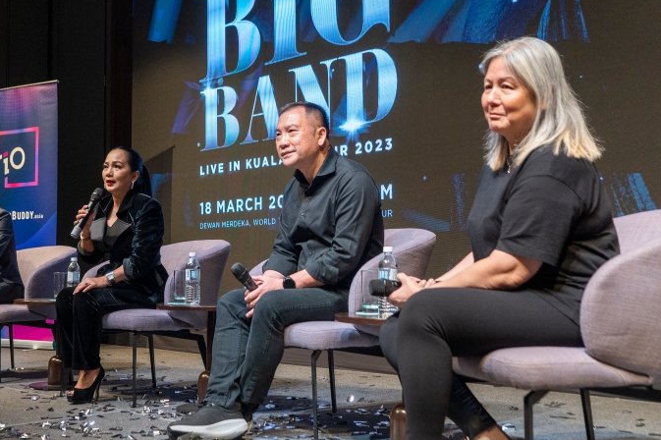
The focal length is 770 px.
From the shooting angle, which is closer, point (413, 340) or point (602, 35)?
point (413, 340)

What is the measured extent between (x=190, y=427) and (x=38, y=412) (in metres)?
1.17

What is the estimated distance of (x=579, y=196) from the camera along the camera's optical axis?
1.94 meters

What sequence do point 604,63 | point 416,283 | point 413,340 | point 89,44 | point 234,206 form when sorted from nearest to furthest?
point 413,340, point 416,283, point 604,63, point 234,206, point 89,44

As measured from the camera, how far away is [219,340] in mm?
2878

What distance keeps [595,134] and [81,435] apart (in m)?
2.92

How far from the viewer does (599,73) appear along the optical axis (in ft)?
13.4

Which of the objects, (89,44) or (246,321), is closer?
(246,321)

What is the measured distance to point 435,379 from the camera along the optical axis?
189 cm

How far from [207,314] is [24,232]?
380 centimetres

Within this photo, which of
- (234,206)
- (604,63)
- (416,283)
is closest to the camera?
(416,283)

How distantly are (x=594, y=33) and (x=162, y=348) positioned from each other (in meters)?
4.51

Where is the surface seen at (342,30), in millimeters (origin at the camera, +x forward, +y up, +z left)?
(5190, 1275, -76)

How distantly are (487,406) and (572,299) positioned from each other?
187 cm

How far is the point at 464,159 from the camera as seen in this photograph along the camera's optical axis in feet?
15.0

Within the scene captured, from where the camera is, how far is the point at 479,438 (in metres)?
2.12

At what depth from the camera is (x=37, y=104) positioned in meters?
6.64

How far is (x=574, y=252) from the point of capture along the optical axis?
2.00 m

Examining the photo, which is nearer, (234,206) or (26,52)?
(234,206)

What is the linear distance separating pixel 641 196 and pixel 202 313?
2.24 metres

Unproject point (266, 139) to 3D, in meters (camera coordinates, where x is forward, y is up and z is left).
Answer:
(5.67, 0.59, 0.48)

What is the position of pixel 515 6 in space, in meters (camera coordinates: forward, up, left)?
(4.33, 1.18, -1.02)

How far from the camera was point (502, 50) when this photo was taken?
2.13 meters
